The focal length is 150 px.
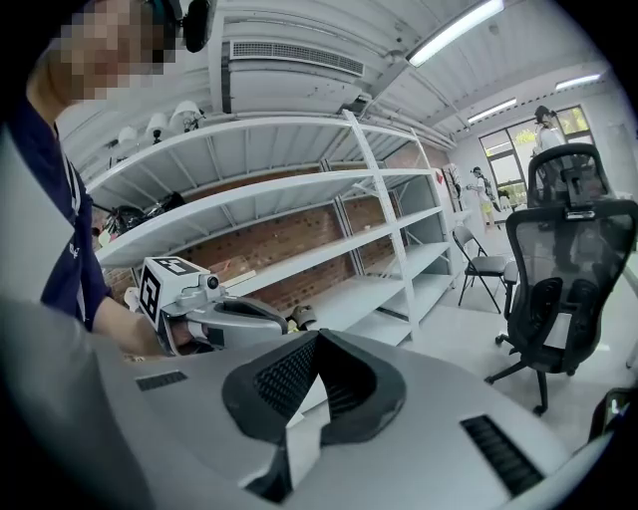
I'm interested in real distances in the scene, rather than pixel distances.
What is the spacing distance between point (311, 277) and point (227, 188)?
1.103 metres

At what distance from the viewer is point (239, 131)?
65.9 cm

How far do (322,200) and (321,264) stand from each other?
611mm

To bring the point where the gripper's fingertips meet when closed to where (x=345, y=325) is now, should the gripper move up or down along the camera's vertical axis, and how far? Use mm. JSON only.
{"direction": "down", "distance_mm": 358}

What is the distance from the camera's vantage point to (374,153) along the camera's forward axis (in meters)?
1.520

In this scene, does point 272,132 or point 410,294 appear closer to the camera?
point 272,132

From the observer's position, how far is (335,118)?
1450mm

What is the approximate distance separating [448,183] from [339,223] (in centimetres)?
325.3

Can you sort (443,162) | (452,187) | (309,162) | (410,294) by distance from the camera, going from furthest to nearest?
(443,162) > (452,187) > (309,162) > (410,294)

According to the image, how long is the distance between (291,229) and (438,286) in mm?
1689

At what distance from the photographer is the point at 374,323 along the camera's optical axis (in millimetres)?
1302

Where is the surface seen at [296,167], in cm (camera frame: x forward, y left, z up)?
(130.8, 22.1, 83.0)

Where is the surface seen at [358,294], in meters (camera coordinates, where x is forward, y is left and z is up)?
(1.105, -0.294, -0.302)

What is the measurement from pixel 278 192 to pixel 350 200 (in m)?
1.032

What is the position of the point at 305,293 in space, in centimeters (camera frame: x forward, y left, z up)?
(139.7, 13.5, -36.7)

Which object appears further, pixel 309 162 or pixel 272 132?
pixel 309 162

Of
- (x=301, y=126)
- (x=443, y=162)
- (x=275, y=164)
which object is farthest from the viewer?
(x=443, y=162)

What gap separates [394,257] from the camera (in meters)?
1.693

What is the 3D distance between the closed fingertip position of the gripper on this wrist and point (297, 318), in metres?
0.886

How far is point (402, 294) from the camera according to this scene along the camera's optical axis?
1532mm

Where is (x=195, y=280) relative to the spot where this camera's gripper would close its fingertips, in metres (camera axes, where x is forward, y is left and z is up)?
(0.055, 0.154, 0.020)

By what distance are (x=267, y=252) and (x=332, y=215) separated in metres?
0.750

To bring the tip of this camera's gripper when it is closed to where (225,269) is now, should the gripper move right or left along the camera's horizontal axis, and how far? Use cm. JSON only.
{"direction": "left", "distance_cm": 42.5}

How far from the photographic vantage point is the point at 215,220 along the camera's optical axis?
0.820 meters

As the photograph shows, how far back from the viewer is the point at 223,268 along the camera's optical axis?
0.631 metres

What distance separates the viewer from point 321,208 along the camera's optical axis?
1.477 metres
